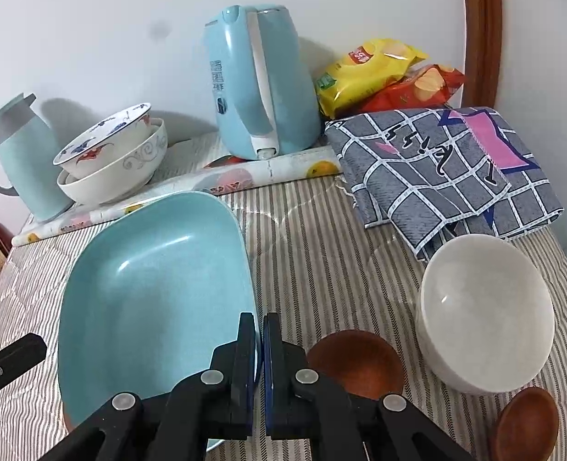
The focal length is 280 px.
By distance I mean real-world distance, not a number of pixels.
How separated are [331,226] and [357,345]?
136 millimetres

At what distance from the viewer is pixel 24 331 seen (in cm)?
24.8

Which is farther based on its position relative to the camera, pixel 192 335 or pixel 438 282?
pixel 438 282

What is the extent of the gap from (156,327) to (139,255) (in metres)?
0.054

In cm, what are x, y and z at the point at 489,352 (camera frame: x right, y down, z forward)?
(17.8, 9.8, 17.6)

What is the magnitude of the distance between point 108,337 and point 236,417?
0.142 metres

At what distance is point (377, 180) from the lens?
0.248 m

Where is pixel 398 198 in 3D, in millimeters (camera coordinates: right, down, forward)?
(100, -28, 231)

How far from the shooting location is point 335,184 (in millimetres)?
331

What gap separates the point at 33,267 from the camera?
32.5 centimetres

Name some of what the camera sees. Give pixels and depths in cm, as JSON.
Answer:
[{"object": "blue plate", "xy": [157, 299], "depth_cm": 16.5}, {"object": "striped bed", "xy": [322, 234], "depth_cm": 28.6}]

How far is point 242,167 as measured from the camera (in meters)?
0.330

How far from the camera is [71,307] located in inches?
5.76

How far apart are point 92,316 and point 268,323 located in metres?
0.137

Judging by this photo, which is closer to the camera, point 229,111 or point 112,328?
point 112,328

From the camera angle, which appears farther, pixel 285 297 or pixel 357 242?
pixel 357 242

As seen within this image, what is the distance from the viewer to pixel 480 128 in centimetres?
27.2

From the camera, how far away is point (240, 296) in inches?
5.59
